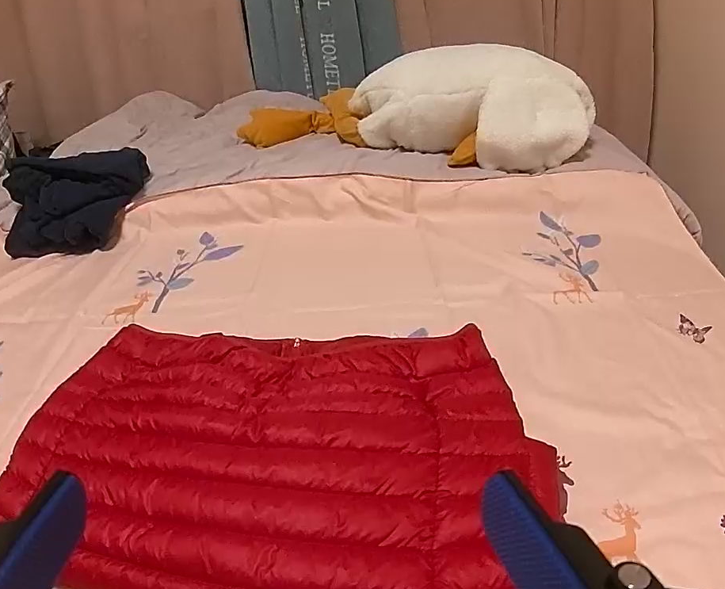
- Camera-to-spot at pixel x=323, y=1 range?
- approx. 50.2 inches
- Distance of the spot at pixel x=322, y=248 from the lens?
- approx. 29.3 inches
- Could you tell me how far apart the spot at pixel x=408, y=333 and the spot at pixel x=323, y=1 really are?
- approx. 46.4 inches
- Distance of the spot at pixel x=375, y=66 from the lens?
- approx. 54.5 inches
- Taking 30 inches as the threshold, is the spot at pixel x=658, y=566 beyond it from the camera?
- no
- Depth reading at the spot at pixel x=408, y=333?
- approx. 22.0 inches
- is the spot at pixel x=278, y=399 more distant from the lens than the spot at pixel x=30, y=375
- no
